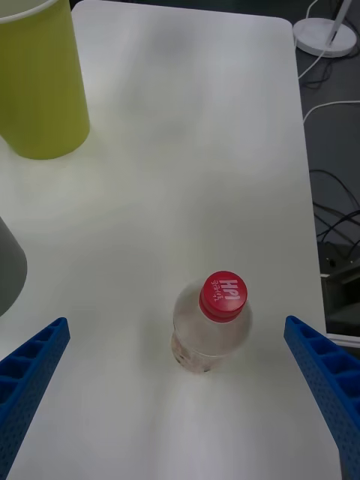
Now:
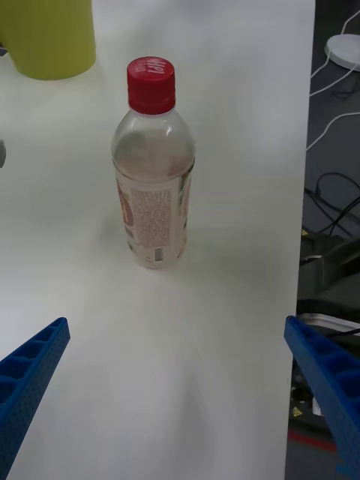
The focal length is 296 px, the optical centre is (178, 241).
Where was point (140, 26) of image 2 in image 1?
[126, 77]
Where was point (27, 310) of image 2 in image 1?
[91, 440]
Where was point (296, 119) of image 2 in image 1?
[299, 176]
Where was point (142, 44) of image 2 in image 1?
[133, 101]
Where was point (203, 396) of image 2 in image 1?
out of view
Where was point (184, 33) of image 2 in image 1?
[172, 81]
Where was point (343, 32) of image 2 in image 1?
[308, 16]
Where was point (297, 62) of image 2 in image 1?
[288, 106]
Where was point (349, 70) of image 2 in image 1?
[317, 56]
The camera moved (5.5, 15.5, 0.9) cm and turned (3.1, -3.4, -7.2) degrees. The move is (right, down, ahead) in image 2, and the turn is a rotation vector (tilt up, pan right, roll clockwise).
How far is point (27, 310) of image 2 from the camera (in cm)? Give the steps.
Match in image 1: (91, 440)
Lens distortion: small
Without the rotation = (91, 440) rotated by (-3.1, 3.4, 7.2) degrees = (81, 448)
Shift in y = 448 - 310 = 138 px
Pixels from centre = 448 - 241 = 207 px
Depth = (focal length × move down - pixels from centre × move ahead) / shift = (296 × 15.5 - 207 × 0.9) / 138 = (4588 - 186.3) / 138 = 4401.7 / 138 = 31.9 cm
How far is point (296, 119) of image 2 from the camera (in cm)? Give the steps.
Match in image 1: (299, 176)
Lens distortion: small
Without the rotation = (299, 176) rotated by (-3.1, 3.4, 7.2) degrees = (325, 208)
Shift in y = 208 - 119 = 89 px
Pixels from centre = 208 - 241 = -33 px
Depth = (focal length × move down - pixels from centre × move ahead) / shift = (296 × 15.5 - (-33) × 0.9) / 89 = (4588 - (-29.7)) / 89 = 4617.7 / 89 = 51.9 cm
